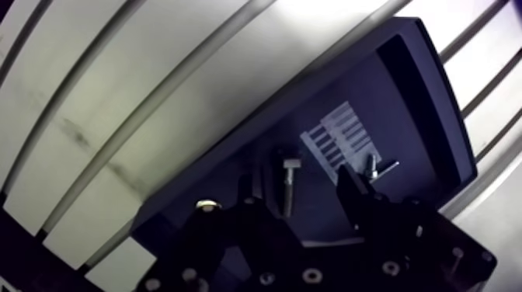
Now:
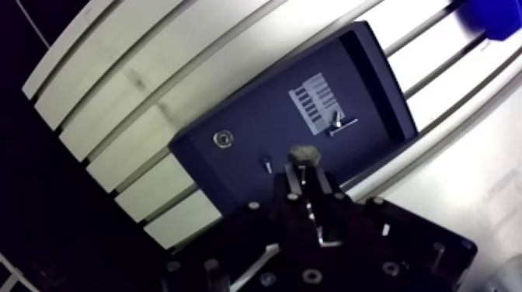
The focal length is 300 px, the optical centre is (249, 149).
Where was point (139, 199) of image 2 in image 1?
[113, 276]
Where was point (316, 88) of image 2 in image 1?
[341, 126]
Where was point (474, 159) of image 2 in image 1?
out of view
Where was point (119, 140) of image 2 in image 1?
[71, 213]
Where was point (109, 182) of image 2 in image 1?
[72, 259]
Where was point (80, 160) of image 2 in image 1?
[34, 235]
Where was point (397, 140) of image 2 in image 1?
[450, 184]
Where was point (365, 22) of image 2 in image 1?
[417, 19]
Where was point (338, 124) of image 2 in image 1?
[374, 175]
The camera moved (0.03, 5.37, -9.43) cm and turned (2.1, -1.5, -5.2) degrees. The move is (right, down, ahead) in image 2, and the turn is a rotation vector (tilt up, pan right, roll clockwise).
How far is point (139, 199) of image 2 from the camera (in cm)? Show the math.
Same point in image 1: (113, 276)
Lens distortion: too large to triangulate
Estimated depth ≈ 32.2 cm
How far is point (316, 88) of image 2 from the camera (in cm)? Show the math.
Same point in image 1: (341, 126)
Lens distortion: small
Without the rotation = (341, 126) rotated by (-2.1, 1.5, 5.2) degrees = (351, 146)
Parallax in y = 146 − 88 = 58 px
Pixels from centre = 146 − 149 = -3 px
Depth = (focal length × move down − pixels from centre × move ahead) ÷ parallax = (300 × 5.37 − (-3) × (-9.43)) ÷ 58 = (1611 − 28.29) ÷ 58 = 1582.71 ÷ 58 = 27.3 cm
